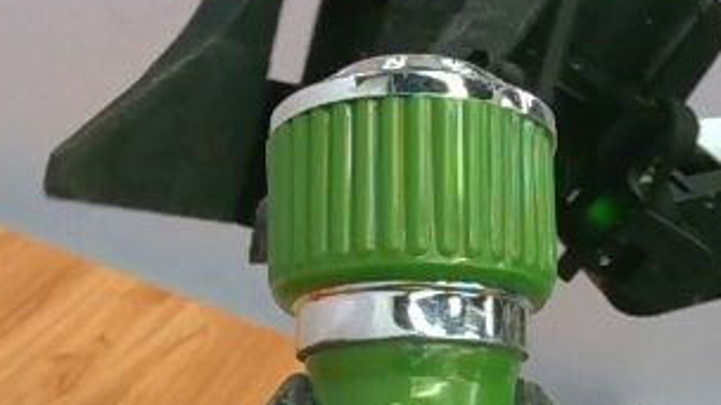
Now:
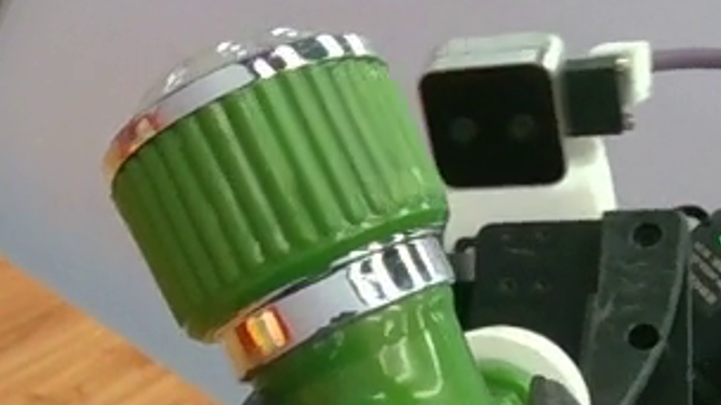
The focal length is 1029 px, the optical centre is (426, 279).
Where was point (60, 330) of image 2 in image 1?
[76, 286]
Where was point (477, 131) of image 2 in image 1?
moved
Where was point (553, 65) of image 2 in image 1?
moved
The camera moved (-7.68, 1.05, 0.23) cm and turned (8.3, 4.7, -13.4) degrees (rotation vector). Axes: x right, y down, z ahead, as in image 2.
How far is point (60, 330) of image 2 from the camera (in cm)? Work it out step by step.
In image 1: (76, 286)
Lens distortion: small
Without the rotation = (76, 286) rotated by (-8.3, -4.7, 13.4) degrees = (-32, 342)
Parallax in x = -32 - 60 = -92 px
Pixels from centre = -32 - 426 = -458 px
Depth = (focal length · move right - pixels from centre · move ahead) / parallax = (1029 · (-7.68) - (-458) · 0.23) / (-92) = (-7902.72 - (-105.34)) / (-92) = -7797.38 / (-92) = 84.8 cm
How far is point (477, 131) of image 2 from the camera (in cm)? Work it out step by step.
In image 1: it moved, so can't triangulate
Depth ≈ 30.7 cm
